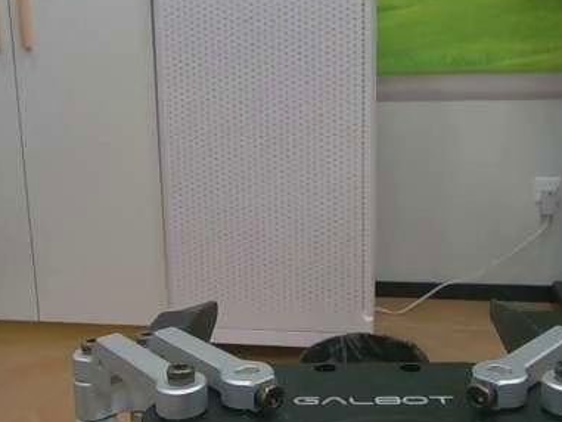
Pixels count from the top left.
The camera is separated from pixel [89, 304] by one hundred seventy-two centimetres.
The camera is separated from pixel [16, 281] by one hundred seventy-five centimetres.
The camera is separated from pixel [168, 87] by one hundred forty-nine centimetres.
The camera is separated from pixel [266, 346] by one hundred sixty-eight centimetres.
